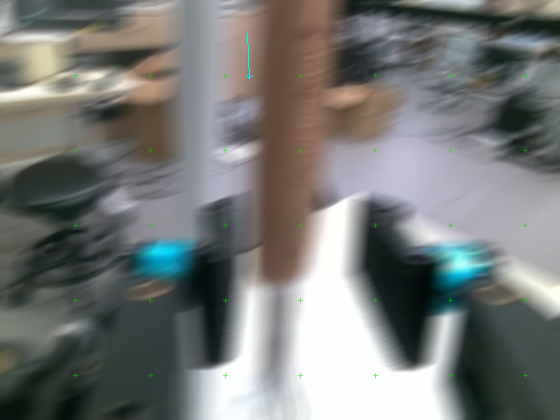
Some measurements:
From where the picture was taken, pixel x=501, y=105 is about 10.3 feet away.
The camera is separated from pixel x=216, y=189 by 0.5 feet.
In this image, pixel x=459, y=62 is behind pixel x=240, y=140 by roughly 6.5 feet.
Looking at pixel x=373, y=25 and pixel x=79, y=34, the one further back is pixel x=373, y=25.
